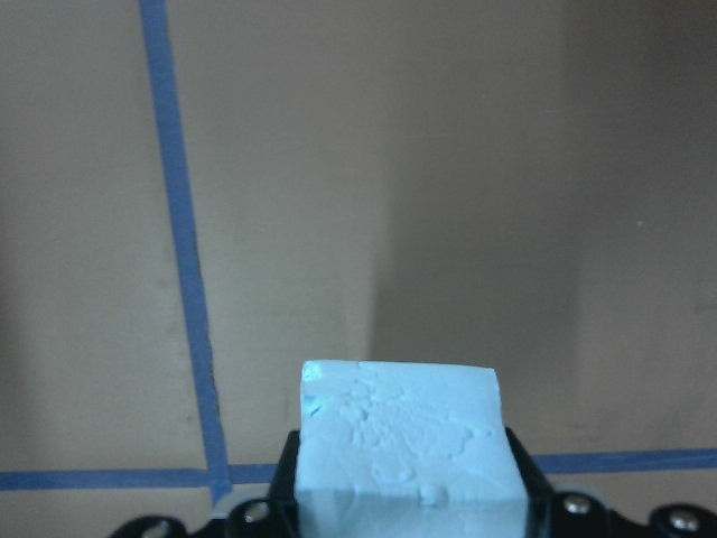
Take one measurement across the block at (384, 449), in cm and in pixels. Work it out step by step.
Real size ≈ 5.5 cm
Opposite edges: (299, 449), (509, 449)
Size in pixels = 509 - 299 = 210 px
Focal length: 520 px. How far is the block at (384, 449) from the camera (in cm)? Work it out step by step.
Depth = focal length · real size / size in pixels = 520 · 5.5 / 210 = 13.6 cm
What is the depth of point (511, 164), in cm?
20.2
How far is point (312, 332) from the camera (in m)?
0.22
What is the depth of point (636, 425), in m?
0.22
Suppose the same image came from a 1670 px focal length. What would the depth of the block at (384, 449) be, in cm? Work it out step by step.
Depth = focal length · real size / size in pixels = 1670 · 5.5 / 210 = 43.7 cm
